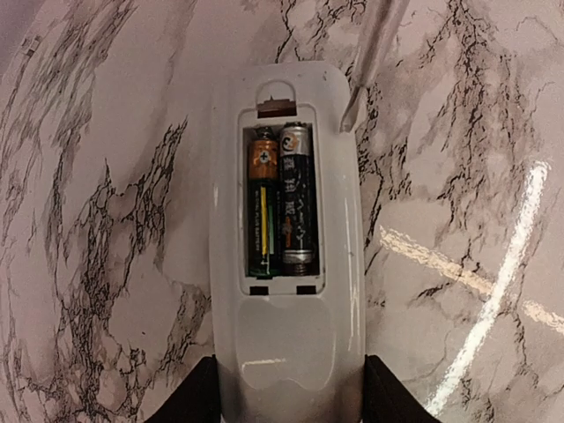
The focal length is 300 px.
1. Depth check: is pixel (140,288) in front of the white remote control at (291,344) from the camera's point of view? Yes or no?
No.
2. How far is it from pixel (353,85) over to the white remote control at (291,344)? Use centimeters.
About 10.6 cm.
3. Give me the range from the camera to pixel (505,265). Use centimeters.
About 10.0 cm.
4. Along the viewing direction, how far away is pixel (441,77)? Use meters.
About 0.111 m.
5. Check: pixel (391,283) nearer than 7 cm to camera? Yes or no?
No.
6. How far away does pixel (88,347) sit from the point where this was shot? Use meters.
About 0.146 m.
